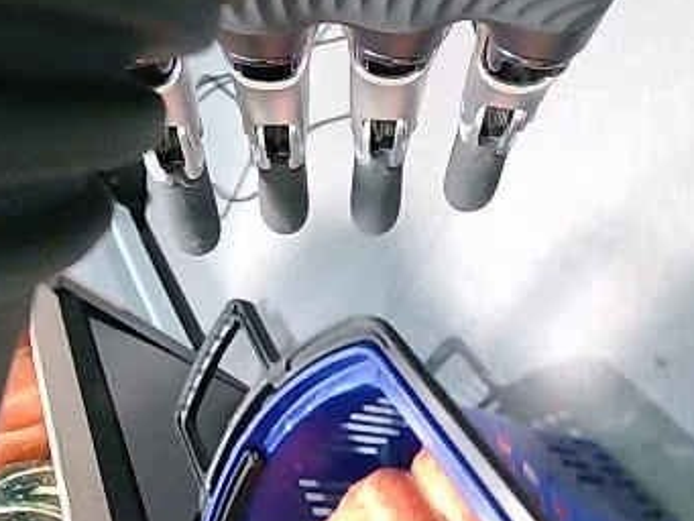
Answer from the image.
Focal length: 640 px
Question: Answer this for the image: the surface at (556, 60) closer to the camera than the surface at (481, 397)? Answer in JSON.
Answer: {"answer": true}

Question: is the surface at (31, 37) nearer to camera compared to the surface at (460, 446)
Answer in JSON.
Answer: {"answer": true}

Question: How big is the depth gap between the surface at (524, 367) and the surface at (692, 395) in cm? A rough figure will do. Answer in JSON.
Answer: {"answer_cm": 14}

